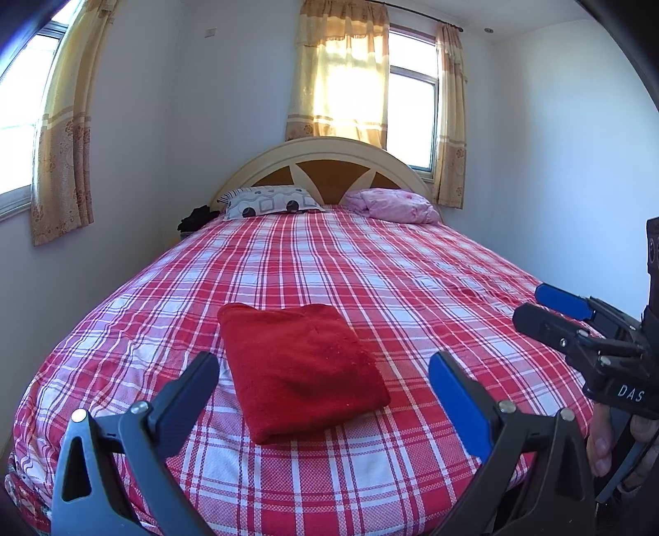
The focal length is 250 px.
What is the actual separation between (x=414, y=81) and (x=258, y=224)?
6.183 feet

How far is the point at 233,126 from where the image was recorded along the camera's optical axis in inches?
63.64

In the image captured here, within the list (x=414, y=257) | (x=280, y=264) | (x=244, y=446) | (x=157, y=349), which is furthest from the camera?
(x=414, y=257)

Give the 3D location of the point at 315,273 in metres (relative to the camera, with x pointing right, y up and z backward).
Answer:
(-0.020, 0.021, -0.681)

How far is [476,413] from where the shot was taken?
6.2 cm

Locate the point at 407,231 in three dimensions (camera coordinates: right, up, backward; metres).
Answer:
(0.455, 0.262, -1.267)

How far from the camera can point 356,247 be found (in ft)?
3.087

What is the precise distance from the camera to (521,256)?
5.343ft

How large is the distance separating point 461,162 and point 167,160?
2.481 metres

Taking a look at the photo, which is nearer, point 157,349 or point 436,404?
point 436,404

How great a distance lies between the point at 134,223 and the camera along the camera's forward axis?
1.350 metres

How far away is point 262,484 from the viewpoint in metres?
0.188

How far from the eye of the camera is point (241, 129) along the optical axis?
5.364ft

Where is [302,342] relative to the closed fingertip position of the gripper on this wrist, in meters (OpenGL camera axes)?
(-0.028, -0.049, -0.206)

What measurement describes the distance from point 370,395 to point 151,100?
222.7 cm

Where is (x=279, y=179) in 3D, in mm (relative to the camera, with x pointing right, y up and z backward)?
(-330, 764, -1780)

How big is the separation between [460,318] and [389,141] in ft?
5.936

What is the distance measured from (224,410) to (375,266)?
60.6 centimetres

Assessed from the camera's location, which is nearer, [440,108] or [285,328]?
[285,328]

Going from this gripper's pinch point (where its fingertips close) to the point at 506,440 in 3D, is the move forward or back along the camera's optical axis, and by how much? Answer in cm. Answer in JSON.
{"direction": "back", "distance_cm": 8.4}

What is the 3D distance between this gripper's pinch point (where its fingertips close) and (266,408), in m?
0.151

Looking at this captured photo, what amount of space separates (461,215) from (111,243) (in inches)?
107.93

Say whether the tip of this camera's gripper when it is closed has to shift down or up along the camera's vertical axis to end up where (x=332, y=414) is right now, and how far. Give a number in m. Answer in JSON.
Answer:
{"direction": "down", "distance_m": 0.111}

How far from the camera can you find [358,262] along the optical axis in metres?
0.783

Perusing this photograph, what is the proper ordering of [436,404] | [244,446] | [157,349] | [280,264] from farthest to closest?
[280,264], [157,349], [436,404], [244,446]

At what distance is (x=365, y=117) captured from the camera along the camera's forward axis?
1.656m

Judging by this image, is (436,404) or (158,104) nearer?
(436,404)
